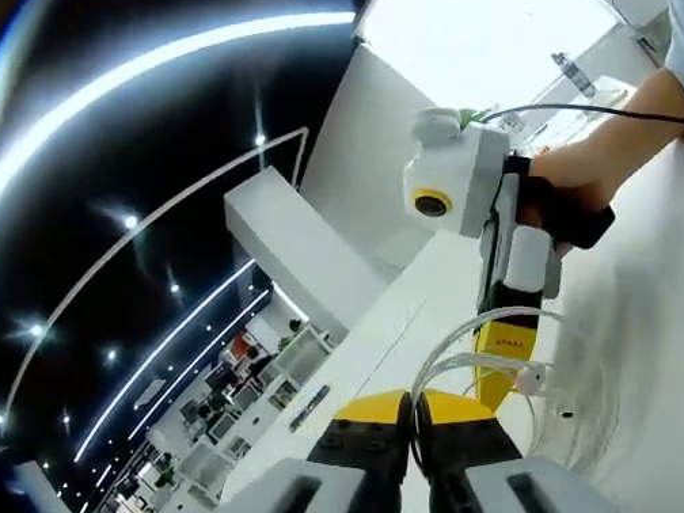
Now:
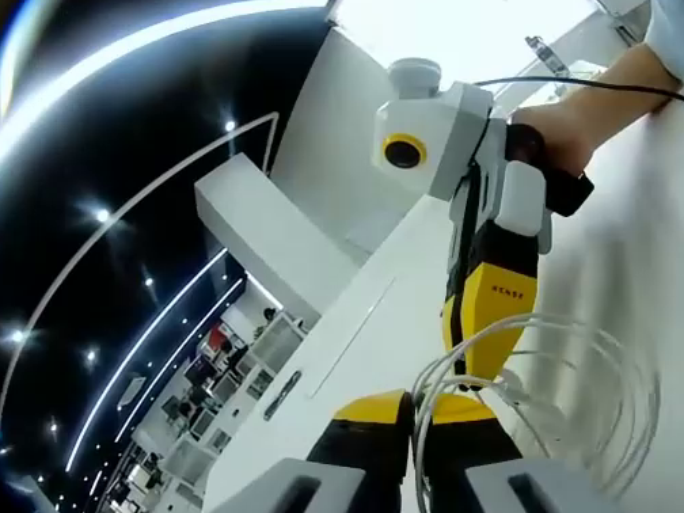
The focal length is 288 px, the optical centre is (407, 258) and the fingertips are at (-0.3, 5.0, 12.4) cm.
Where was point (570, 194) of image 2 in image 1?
[590, 230]
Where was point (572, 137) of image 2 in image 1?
[592, 178]
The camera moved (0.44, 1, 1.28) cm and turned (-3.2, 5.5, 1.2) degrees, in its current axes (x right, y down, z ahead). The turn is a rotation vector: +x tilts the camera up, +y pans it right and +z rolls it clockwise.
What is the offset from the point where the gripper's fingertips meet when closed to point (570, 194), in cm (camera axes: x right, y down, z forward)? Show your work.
Same point in image 1: (590, 230)
Lens distortion: too large to triangulate
Estimated depth ≈ 16.7 cm
Right of the camera ≈ 10.9 cm
Down from the camera ≈ -4.3 cm
Offset = (right, down, depth) - fingertips = (10.9, -4.3, 16.7) - (-0.3, 5.0, 12.4) = (11.2, -9.3, 4.3) cm
Would the fingertips close on that exact spot? no
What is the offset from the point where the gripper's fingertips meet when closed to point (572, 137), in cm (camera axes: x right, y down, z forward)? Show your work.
Same point in image 1: (592, 178)
Lens distortion: too large to triangulate
Estimated depth ≈ 15.4 cm
Right of the camera ≈ 10.7 cm
Down from the camera ≈ -7.9 cm
Offset = (right, down, depth) - fingertips = (10.7, -7.9, 15.4) - (-0.3, 5.0, 12.4) = (11.0, -12.9, 3.0) cm
Would the fingertips close on that exact spot? no
